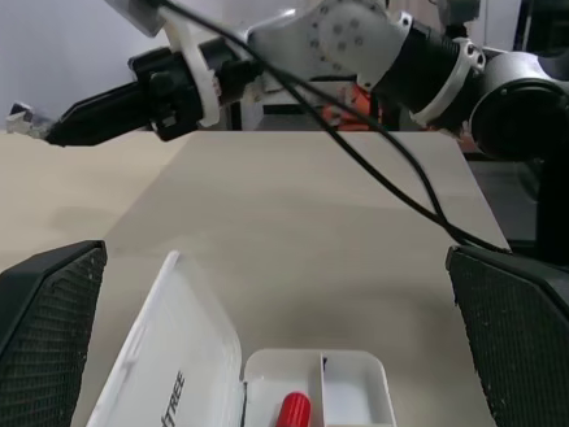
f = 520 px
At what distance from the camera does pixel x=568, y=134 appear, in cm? The camera is 35.8 cm from pixel x=568, y=134.
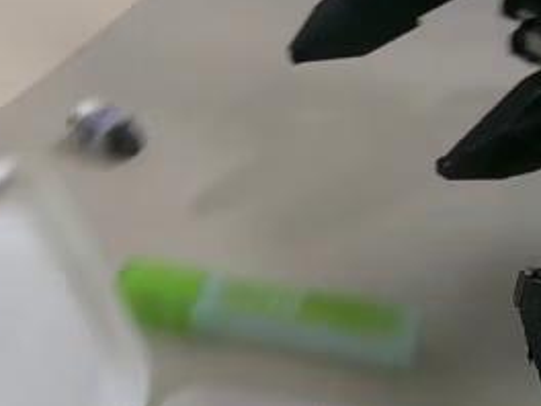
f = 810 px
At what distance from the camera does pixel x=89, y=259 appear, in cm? The camera is 22.3 cm from pixel x=89, y=259.
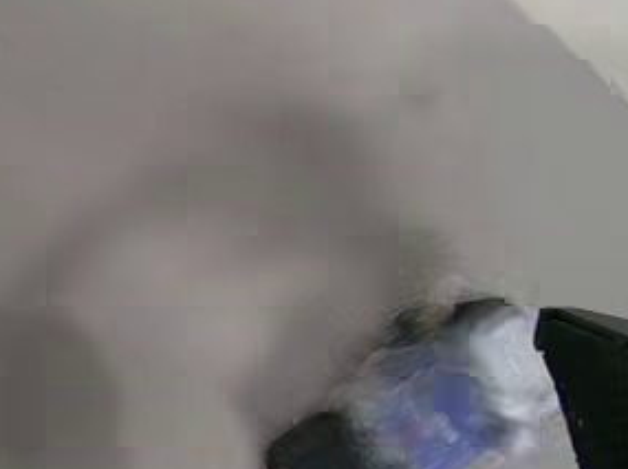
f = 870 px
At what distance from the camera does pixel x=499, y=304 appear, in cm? The camera is 12.8 cm from pixel x=499, y=304.
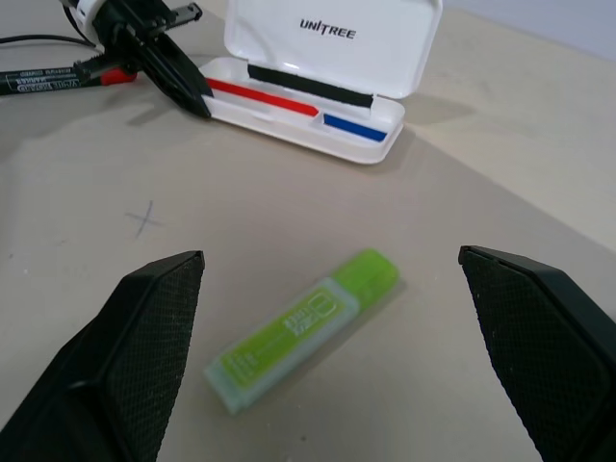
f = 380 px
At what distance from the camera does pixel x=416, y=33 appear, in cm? The camera is 28.9 cm from pixel x=416, y=33.
